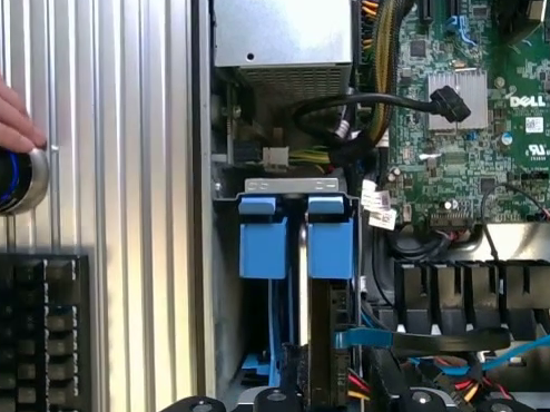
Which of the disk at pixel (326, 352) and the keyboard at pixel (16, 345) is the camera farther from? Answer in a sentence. The keyboard lies farther out.
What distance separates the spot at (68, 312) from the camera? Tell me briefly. Roughly 36.4 cm.
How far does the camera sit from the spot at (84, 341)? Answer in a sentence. It's 37.7 cm away.
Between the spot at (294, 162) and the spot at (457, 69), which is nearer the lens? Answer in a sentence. It looks like the spot at (294, 162) is nearer.
